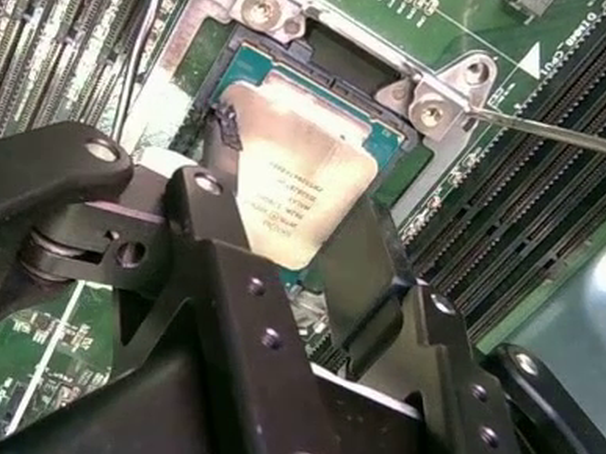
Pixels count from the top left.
Q1. Identify whichever of pixel (592,263) and pixel (591,119) lies farther from the camera.
A1. Pixel (592,263)

Q2. Identify whichever of pixel (360,437) and pixel (3,93) lies farther from the camera.
A2. Pixel (3,93)

Q3. Identify whichever of pixel (207,389) and pixel (13,96) lies farther from the camera.
A3. Pixel (13,96)

Q4. Straight-line distance, pixel (3,93) to pixel (207,389)? Report lengths in centimetres.
A4. Approx. 10.3cm

Q5. How far away does pixel (2,290) sit from the point where this was shot? Report lengths in centimetres.
A5. Approx. 9.7cm

